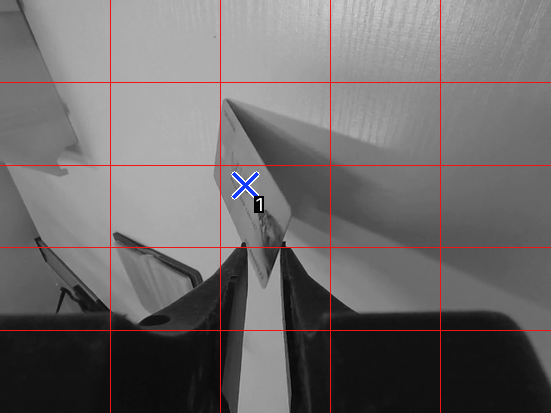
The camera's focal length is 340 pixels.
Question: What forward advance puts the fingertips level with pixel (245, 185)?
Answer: 3.0 cm

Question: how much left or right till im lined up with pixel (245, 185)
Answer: left 0.9 cm

